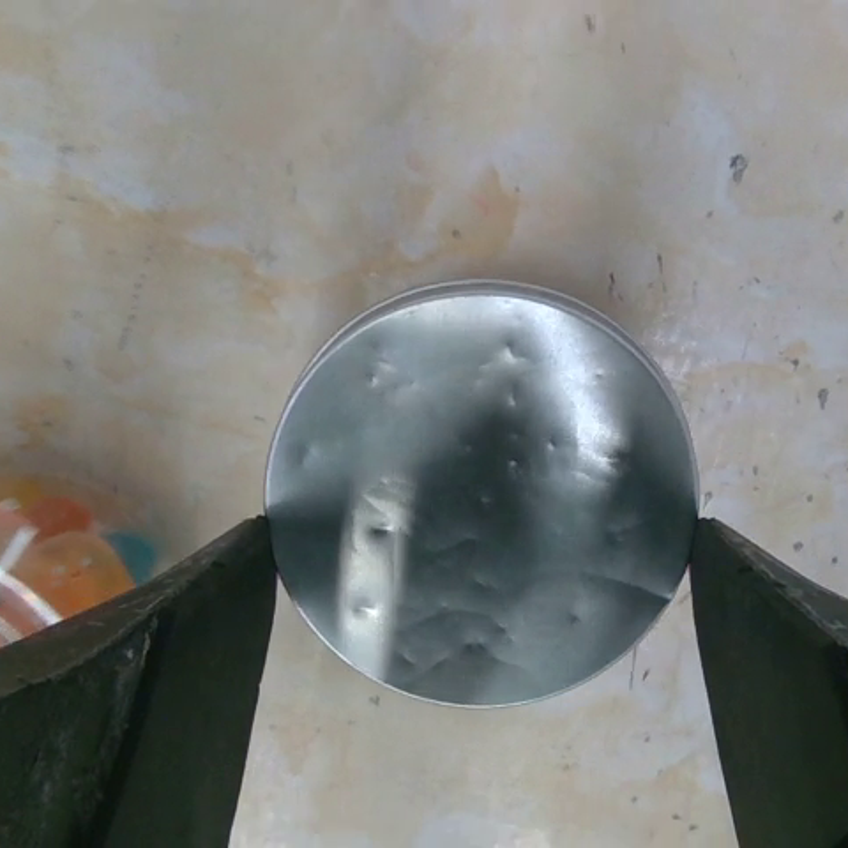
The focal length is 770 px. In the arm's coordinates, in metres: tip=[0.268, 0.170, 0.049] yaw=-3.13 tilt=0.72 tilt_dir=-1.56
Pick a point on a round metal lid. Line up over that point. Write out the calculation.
Round metal lid: pixel (483, 486)
Going straight down, the gripper lands at: (487, 534)
Gap right in the image ~ -0.001 m
Gap up in the image ~ 0.012 m
Image right, in the arm's axes = (cos(yaw), sin(yaw)) = (cos(-3.13), sin(-3.13)) = (-1.000, -0.012)
Image up, in the arm's axes = (-sin(yaw), cos(yaw)) = (0.012, -1.000)
Move = gap right * image right + gap up * image up = -0.001 * (-1.000, -0.012) + 0.012 * (0.012, -1.000) = (0.001, -0.012) m
Goal = tip + move = (0.268, 0.170) + (0.001, -0.012) = (0.269, 0.158) m
Distance to move = sqrt(0.001**2 + (-0.012)**2) = 0.012 m
Lined up already (within 0.02 m)? 0.012 < 0.02, so yes
